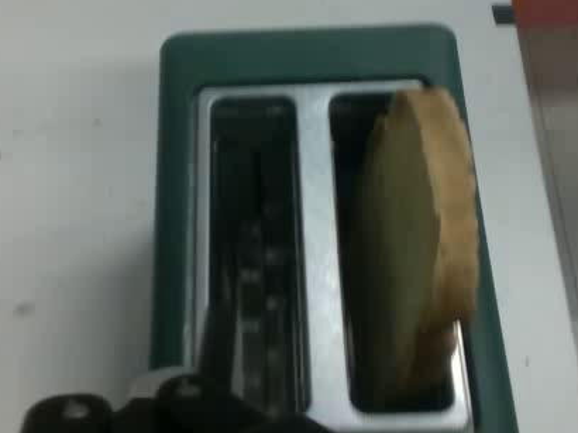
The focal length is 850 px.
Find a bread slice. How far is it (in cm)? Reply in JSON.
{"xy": [419, 237], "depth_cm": 27.4}
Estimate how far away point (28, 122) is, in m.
0.523
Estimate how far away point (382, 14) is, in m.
0.557
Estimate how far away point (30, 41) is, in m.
0.551
